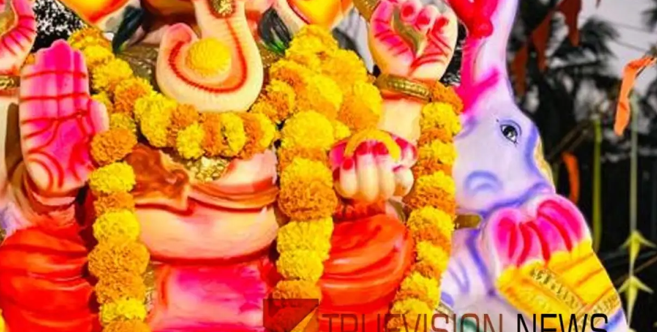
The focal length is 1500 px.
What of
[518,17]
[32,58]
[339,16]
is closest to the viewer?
[32,58]

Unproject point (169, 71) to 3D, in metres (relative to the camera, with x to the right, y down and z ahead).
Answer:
(-0.33, -0.20, 3.10)

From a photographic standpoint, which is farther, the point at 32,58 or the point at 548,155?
the point at 548,155

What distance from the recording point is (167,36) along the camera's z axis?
10.4ft

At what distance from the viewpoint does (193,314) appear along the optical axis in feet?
10.1

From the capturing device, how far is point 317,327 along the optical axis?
3.01 metres

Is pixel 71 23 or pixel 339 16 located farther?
pixel 71 23

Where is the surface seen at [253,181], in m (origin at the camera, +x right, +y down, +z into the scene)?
(-0.15, 0.03, 3.08)

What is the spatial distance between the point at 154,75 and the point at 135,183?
0.28m

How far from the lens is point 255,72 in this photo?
3114 mm

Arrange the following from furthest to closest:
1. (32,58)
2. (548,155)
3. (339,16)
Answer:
(548,155), (339,16), (32,58)

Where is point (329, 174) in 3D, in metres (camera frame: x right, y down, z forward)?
(0.00, 0.02, 3.03)

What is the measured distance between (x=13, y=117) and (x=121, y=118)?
0.25 meters

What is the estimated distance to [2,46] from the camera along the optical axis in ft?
10.1

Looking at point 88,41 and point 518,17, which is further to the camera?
point 518,17

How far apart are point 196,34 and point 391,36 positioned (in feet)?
1.36

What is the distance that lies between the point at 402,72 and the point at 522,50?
8.36 feet

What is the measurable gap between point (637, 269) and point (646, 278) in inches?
142

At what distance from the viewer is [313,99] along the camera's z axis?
3108 millimetres

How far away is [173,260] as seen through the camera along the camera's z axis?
3.07m

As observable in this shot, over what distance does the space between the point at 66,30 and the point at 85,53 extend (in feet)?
5.49

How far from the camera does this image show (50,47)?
3044 millimetres

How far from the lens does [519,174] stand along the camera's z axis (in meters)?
3.27
